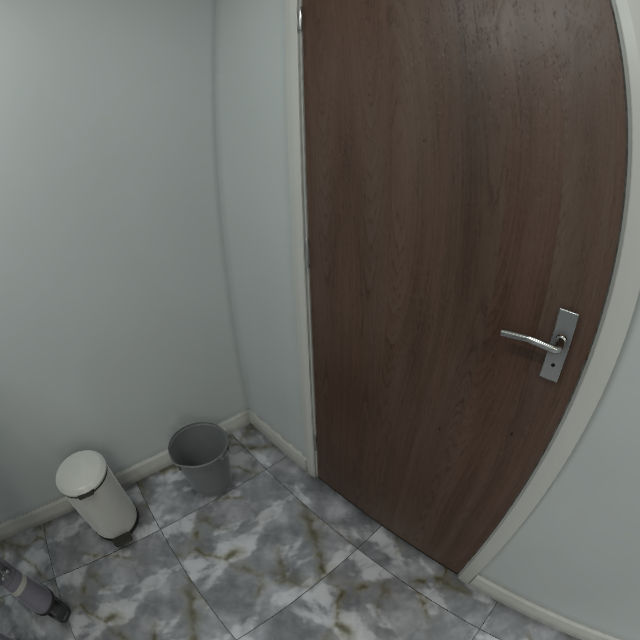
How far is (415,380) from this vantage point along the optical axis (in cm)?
80.6

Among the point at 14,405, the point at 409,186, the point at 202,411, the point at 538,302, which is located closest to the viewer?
the point at 538,302

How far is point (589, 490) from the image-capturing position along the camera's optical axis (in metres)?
0.48

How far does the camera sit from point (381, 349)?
864mm

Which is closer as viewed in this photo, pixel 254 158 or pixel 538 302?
pixel 538 302

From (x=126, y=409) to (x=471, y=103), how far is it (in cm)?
158.9

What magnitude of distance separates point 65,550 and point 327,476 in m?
1.31

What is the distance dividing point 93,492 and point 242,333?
962 mm

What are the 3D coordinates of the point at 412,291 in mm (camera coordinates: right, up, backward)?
(216, 67, -731)

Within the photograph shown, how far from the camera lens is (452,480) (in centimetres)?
80.2

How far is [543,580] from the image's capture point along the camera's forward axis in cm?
60.0

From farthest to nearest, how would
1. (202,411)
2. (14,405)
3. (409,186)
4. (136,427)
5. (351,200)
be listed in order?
(202,411) → (136,427) → (14,405) → (351,200) → (409,186)

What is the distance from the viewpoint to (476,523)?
0.77 m

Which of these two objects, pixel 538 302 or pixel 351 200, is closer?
pixel 538 302

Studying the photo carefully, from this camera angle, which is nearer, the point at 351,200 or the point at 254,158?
the point at 351,200

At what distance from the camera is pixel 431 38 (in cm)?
45.7

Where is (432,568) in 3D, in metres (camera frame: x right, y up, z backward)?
(0.434, -0.959, -0.934)

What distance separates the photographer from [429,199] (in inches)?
24.42

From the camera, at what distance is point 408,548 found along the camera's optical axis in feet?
3.39

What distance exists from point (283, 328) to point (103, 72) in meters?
1.22

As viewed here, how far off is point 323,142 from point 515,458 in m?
0.94

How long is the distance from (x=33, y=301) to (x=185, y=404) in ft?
2.80

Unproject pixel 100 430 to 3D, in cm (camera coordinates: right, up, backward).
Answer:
(-97.1, -48.9, -114.0)
